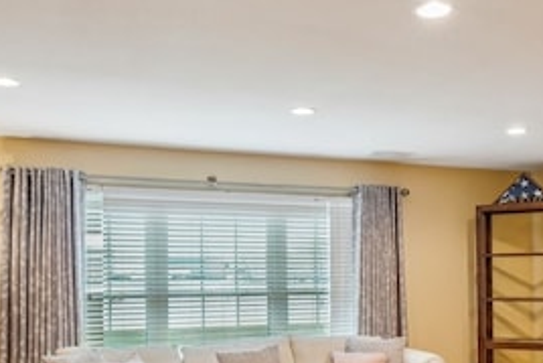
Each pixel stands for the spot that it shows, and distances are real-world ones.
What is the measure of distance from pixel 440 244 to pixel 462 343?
3.14ft

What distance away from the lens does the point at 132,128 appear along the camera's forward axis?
4446mm

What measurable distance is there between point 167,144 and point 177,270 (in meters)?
0.96

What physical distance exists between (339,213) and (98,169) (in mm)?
1931

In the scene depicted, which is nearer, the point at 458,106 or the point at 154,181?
the point at 458,106

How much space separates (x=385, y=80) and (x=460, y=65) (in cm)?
41

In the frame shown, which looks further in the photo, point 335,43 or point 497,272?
point 497,272

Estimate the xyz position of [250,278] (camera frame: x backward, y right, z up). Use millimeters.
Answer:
(-5122, -161, -803)

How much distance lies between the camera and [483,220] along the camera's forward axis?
539 centimetres

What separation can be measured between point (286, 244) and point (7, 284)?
206cm

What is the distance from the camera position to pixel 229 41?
111 inches

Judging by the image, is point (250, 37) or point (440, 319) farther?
point (440, 319)

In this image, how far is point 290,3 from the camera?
7.90ft

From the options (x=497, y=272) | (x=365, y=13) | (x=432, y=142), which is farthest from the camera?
(x=497, y=272)

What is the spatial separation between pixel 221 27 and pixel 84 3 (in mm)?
503

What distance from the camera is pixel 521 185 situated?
17.4 ft

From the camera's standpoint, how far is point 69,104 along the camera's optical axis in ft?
12.7

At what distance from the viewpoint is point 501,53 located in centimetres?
281

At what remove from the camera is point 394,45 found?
2776 millimetres

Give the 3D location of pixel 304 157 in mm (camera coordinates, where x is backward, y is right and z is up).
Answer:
(-5325, 299, 187)

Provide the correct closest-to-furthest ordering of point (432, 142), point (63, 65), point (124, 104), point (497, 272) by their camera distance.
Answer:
point (63, 65) → point (124, 104) → point (432, 142) → point (497, 272)

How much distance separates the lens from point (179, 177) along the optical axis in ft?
16.7

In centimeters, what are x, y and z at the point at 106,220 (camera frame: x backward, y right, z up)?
(-492, -121, -31)
